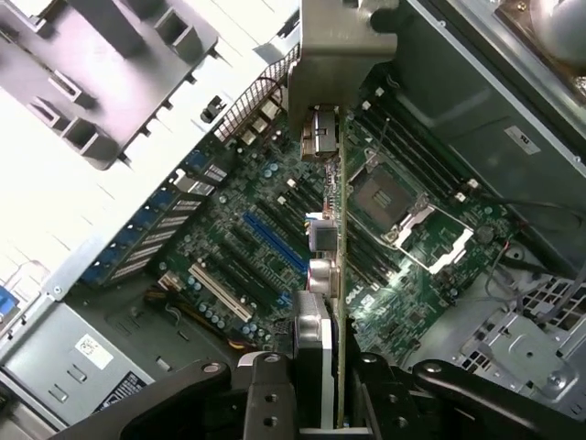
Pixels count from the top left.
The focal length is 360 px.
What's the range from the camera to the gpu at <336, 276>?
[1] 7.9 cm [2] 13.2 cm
2
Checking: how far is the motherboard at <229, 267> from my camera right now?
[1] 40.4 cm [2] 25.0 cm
1
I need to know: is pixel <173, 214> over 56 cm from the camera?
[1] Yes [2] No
2
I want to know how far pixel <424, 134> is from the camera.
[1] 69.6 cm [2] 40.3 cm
2
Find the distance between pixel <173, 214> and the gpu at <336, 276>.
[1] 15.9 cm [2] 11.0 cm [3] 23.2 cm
3
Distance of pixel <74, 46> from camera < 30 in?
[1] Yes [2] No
1
